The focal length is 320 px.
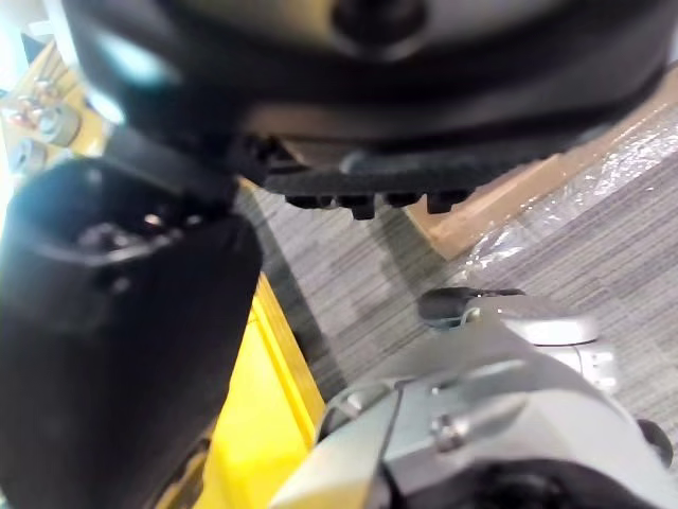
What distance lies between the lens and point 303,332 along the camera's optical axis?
721 millimetres

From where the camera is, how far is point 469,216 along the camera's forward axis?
1.438 feet

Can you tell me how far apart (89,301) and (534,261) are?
2.082 feet

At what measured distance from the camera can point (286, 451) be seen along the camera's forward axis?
474 millimetres

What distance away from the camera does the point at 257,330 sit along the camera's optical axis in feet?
1.657

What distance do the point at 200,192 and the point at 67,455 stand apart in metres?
0.041

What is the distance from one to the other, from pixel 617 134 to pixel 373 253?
1.514ft

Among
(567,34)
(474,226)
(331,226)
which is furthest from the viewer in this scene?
(331,226)

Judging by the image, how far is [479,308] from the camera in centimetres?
13.3

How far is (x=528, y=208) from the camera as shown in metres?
0.569

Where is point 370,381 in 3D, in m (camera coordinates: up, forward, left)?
(-0.030, 0.080, -0.006)

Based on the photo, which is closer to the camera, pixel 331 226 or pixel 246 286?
pixel 246 286

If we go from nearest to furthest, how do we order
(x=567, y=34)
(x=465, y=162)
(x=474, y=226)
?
(x=567, y=34) < (x=465, y=162) < (x=474, y=226)

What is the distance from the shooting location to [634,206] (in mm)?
515

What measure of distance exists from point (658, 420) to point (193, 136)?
0.719 m

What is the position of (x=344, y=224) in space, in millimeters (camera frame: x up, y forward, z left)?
(82, 706, 1)

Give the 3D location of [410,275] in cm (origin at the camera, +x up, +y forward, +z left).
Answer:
(-2.7, 64.4, -13.1)

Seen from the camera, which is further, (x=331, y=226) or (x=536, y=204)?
(x=331, y=226)

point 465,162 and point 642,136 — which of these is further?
point 642,136

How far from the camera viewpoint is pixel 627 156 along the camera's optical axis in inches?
20.58

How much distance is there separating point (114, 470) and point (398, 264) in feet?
2.044

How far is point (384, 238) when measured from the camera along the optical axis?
2.199 ft

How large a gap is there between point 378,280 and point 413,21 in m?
0.634
